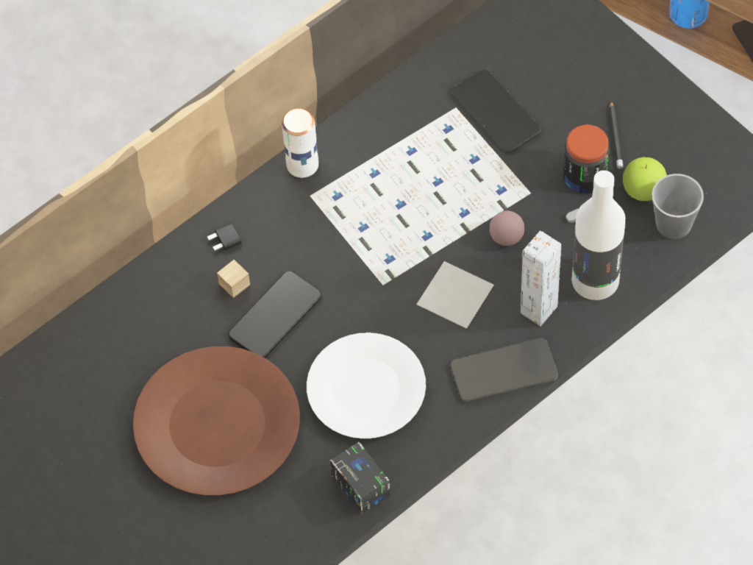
the cup at (676,204) observed depth - 4.10 m
the can at (300,143) observed depth - 4.08 m
est. distance the point at (699,190) to the can at (300,143) - 0.65 m
